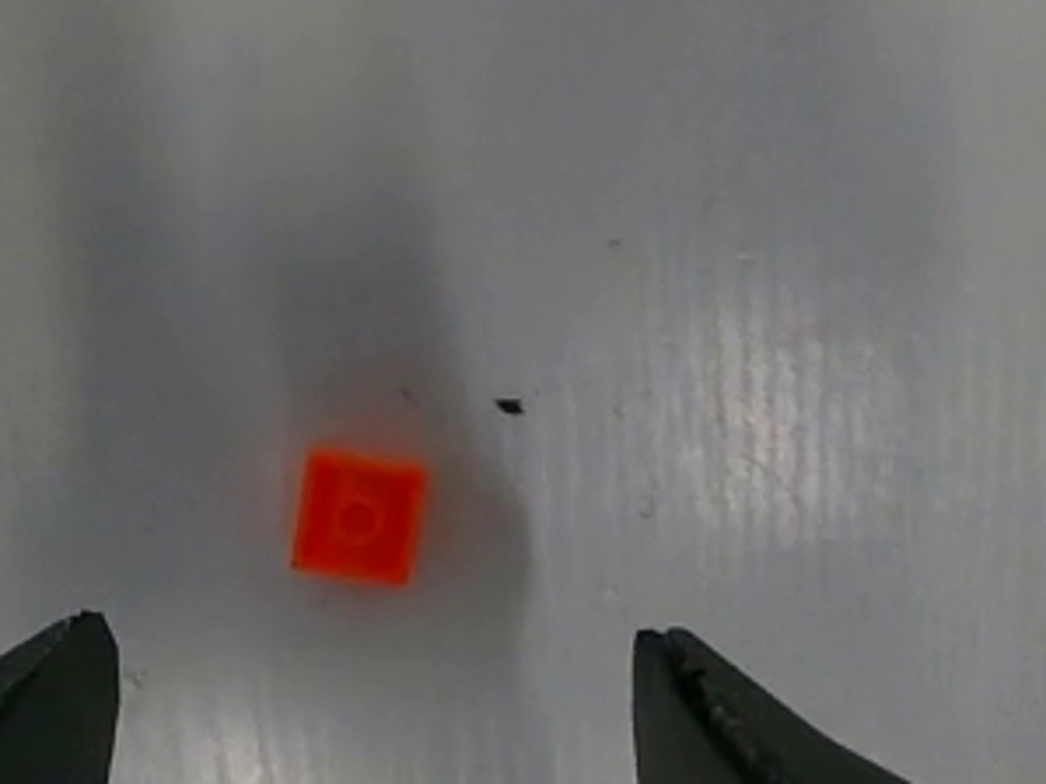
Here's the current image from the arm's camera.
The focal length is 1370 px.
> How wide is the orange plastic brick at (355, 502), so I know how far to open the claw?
16 millimetres
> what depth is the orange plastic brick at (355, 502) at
181 millimetres
